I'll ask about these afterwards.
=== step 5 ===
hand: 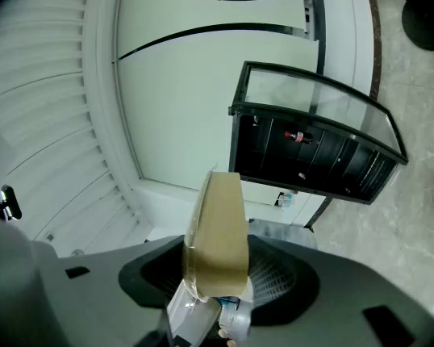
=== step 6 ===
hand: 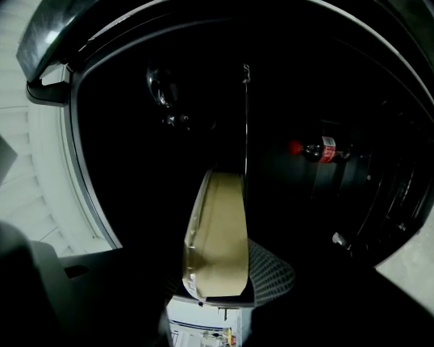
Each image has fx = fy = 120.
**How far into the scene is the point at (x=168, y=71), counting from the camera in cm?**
roughly 8.3 centimeters

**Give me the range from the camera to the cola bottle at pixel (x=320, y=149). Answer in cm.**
roughly 19.8 centimeters

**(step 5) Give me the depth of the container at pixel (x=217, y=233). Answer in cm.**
roughly 9.5 centimeters

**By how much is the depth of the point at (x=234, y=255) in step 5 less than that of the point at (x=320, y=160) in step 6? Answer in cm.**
12.2 centimeters

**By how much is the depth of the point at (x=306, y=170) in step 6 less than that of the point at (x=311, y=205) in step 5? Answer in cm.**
72.2 centimeters

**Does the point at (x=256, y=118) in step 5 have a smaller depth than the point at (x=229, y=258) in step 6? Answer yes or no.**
no

